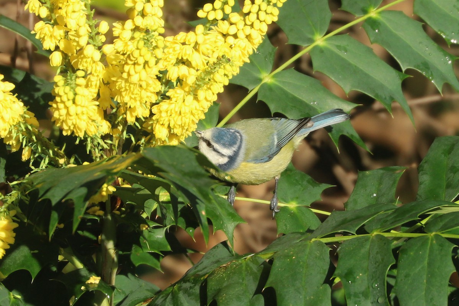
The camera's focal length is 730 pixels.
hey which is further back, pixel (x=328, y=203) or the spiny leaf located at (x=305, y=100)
Pixel (x=328, y=203)
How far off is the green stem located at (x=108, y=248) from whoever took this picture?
47.0 centimeters
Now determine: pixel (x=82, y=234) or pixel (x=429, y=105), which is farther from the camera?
Pixel (x=429, y=105)
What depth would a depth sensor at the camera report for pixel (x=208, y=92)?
43.9 centimeters
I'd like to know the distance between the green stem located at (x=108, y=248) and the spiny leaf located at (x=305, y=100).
18.0 centimeters
